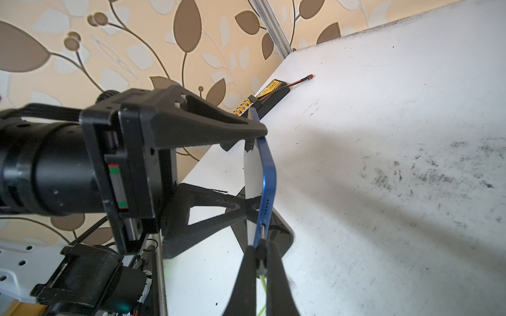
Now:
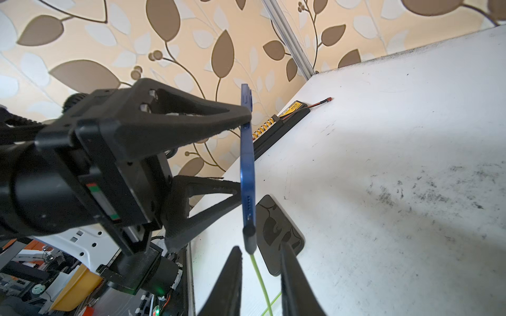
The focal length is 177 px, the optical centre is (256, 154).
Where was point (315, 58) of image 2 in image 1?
[292, 33]
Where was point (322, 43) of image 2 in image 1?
[300, 15]
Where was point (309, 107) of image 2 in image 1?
[289, 86]
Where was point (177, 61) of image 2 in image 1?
[129, 28]
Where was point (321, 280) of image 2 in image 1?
[316, 280]
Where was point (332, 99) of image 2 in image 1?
[313, 76]
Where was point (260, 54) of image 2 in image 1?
[232, 26]
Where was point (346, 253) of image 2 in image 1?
[342, 248]
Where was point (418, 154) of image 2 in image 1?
[413, 131]
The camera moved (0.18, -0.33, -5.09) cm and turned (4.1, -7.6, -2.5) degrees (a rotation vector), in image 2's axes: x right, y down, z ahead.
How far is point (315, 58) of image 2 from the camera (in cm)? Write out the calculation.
Match in image 1: (292, 33)
Lens distortion: small, but non-square pixels can throw off triangulation
Depth by eye ≈ 71.0 cm
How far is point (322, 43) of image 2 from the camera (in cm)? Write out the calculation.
Match in image 1: (300, 15)
Lens distortion: small, but non-square pixels can throw off triangulation
Depth by eye ≈ 63.5 cm
